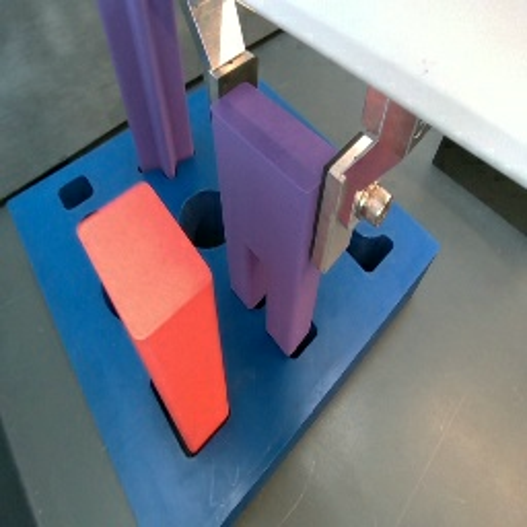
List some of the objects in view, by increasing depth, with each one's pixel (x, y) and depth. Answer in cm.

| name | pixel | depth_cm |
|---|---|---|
| red block | [161, 289] | 9.2 |
| blue board with holes | [274, 396] | 18.1 |

